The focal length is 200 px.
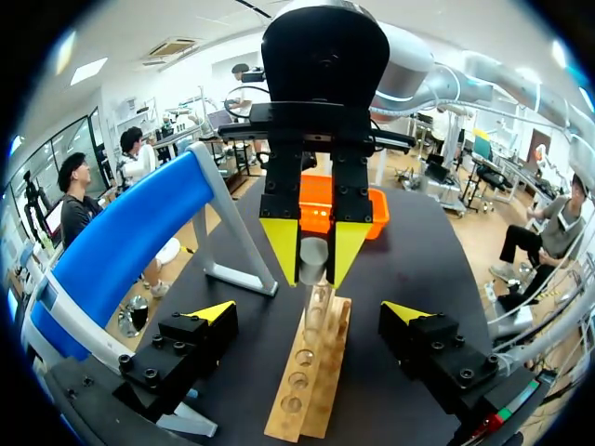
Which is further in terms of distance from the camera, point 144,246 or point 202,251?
point 202,251

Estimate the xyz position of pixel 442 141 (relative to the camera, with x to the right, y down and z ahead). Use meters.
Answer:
(2.551, -1.713, 2.787)

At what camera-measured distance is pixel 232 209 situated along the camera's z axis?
0.252 meters

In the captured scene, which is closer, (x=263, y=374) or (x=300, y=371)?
(x=300, y=371)

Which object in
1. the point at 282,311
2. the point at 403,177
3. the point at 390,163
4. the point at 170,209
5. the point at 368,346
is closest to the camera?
the point at 170,209

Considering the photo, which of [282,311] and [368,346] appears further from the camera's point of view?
[282,311]

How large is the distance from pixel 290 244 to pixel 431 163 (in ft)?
7.448

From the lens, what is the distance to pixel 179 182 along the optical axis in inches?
7.04

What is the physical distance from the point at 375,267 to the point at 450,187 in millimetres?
2009

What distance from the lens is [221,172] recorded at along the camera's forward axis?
92.20 inches

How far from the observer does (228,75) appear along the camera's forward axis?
4014 millimetres

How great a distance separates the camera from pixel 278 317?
12.54 inches

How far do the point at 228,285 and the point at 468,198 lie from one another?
3.061 meters

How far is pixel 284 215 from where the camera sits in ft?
0.446

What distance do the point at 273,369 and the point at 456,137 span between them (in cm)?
258.8

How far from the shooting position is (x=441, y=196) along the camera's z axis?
178.9 cm

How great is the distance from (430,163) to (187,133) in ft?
11.034

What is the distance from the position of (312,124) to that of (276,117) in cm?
2.8

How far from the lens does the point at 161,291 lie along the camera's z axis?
1.152 meters

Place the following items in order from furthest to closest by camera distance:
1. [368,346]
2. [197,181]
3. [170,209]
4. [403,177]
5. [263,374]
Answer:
1. [403,177]
2. [368,346]
3. [263,374]
4. [197,181]
5. [170,209]

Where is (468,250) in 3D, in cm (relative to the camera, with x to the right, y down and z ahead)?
(155.5, 17.3, 143.0)

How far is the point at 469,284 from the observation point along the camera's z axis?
0.336 meters

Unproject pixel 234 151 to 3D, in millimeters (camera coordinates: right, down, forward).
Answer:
(-950, -1066, 2338)
